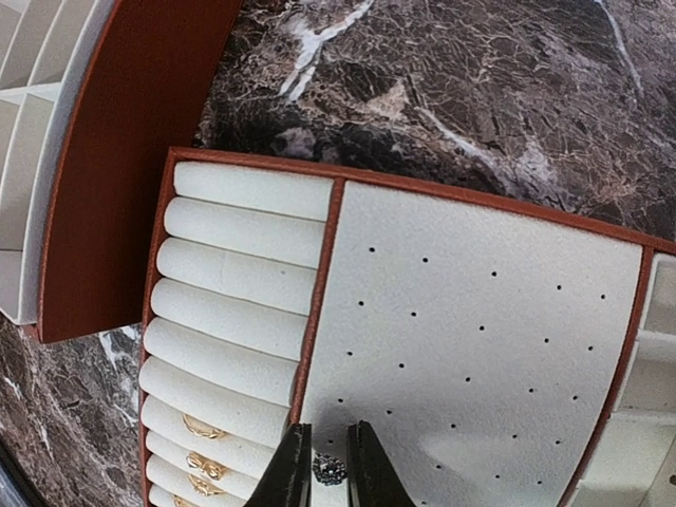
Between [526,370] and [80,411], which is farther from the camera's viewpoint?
[80,411]

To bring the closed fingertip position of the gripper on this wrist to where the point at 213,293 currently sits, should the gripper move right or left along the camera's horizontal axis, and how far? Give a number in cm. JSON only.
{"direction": "left", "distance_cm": 3.6}

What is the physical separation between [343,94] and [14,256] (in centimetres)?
16.8

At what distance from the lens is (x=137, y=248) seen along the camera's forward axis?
4.78 inches

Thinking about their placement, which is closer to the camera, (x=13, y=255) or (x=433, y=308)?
(x=433, y=308)

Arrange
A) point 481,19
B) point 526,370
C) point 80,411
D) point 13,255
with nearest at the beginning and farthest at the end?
point 526,370 < point 481,19 < point 13,255 < point 80,411

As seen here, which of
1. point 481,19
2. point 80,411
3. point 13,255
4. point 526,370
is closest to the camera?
point 526,370

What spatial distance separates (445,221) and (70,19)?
19.5cm

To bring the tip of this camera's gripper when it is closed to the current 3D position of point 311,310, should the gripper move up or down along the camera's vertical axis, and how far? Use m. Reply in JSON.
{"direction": "up", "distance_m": 0.037}

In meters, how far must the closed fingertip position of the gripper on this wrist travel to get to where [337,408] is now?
0.009

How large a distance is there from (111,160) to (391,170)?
0.300ft

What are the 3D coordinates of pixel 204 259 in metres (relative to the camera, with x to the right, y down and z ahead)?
(-0.038, 0.002, 0.107)

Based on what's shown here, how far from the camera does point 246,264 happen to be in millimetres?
104

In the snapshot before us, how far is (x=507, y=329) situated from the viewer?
0.085 meters

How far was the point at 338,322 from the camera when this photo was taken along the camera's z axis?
0.096 metres

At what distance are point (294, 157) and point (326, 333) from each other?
0.062 metres

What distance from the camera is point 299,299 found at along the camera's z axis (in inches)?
3.95

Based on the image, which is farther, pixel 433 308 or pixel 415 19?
pixel 415 19

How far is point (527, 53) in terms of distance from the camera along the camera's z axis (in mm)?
101

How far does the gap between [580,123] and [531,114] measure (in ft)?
0.061

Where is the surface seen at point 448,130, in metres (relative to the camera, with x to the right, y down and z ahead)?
(0.039, -0.041, 0.110)

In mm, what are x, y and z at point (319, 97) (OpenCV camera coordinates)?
(-3, -56, 121)

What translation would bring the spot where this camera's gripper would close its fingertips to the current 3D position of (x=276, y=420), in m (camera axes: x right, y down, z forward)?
(-0.016, -0.001, 0.007)

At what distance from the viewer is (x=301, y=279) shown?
0.100m

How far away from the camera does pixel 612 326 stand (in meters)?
0.077

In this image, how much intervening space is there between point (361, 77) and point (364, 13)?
2.9cm

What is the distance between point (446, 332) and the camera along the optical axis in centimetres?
8.9
